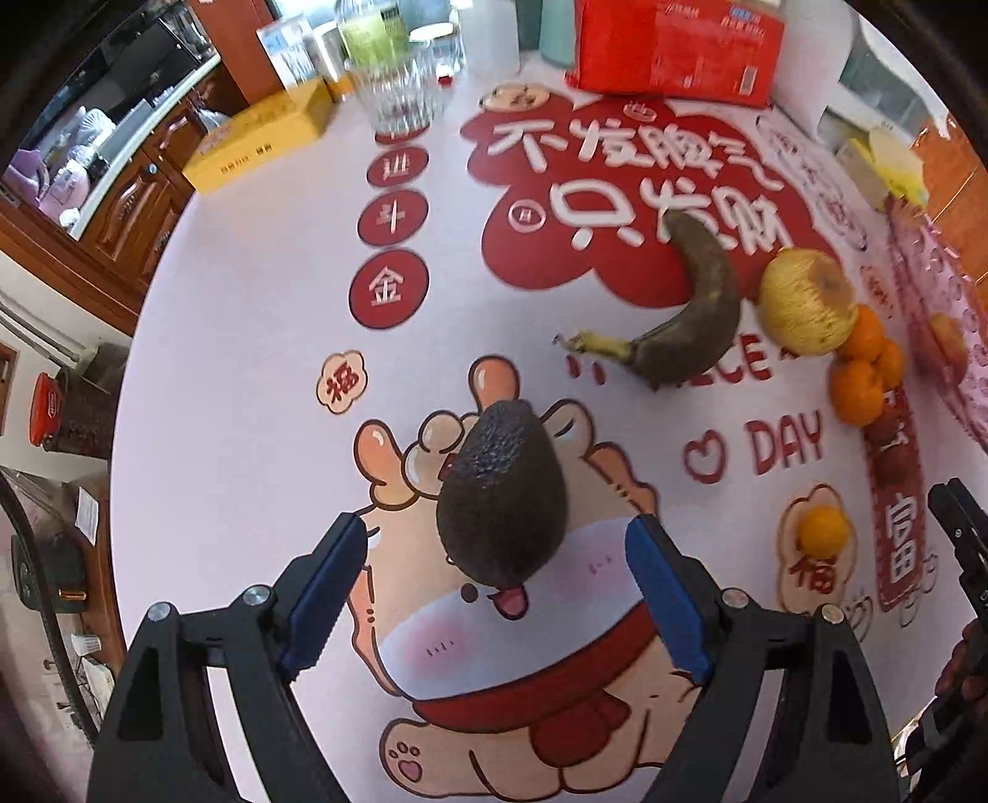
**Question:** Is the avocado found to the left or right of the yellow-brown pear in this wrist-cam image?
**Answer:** left

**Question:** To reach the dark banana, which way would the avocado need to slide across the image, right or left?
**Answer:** right

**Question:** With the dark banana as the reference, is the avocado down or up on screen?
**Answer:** down

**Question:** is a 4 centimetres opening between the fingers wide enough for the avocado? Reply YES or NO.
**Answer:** NO

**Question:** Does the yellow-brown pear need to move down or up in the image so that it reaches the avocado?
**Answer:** down

